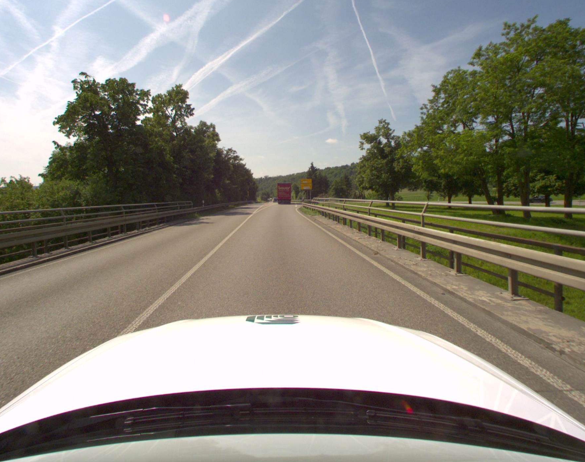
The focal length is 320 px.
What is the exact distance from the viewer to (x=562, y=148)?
2488cm

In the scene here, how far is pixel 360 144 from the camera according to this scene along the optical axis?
45106 millimetres

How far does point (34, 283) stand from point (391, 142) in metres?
41.7

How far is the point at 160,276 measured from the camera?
6119mm

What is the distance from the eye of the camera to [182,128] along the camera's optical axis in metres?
32.0

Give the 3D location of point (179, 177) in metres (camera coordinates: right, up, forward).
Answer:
(-11.02, 5.11, 29.68)

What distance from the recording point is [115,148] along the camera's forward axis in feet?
70.7

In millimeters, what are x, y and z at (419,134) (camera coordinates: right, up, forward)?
(12201, 9307, 31263)

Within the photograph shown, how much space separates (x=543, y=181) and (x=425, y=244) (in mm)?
44988

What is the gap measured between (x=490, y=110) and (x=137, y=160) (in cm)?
2912

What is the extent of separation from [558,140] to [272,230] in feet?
81.4

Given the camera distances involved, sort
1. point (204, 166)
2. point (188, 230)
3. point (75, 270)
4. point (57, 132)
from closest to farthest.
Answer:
point (75, 270), point (188, 230), point (57, 132), point (204, 166)

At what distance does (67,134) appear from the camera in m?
20.8

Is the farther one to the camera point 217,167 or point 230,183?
point 230,183

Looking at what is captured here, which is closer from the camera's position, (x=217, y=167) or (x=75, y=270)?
(x=75, y=270)

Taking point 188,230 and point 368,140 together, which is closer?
point 188,230

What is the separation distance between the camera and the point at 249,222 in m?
18.6

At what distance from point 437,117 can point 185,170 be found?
24.3 metres

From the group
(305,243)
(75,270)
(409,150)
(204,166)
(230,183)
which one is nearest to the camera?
(75,270)

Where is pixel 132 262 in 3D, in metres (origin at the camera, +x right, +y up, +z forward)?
(-3.87, -0.75, 7.52)

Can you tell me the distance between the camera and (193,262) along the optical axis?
747 cm

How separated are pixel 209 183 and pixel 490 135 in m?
30.2

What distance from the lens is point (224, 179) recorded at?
53356mm
